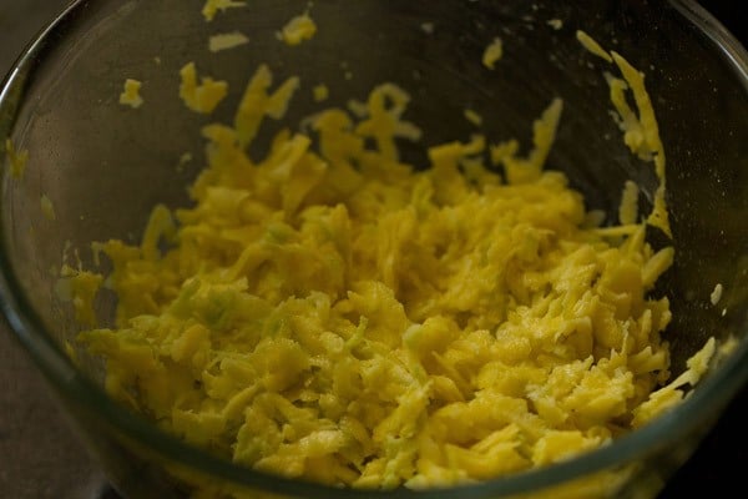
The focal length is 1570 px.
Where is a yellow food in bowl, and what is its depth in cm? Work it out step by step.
Pixel: (388, 302)
Edges: (69, 287), (712, 342)
Apparent size = sqrt((712 - 69)**2 + (342 - 287)**2) = 645 px
True size ~ 15.0 cm
Distance from the camera = focal length * true size / apparent size = 1570 * 15.0 / 645 = 36.5 cm
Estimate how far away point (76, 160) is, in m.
0.366
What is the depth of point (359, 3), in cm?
39.8
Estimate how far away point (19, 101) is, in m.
0.341
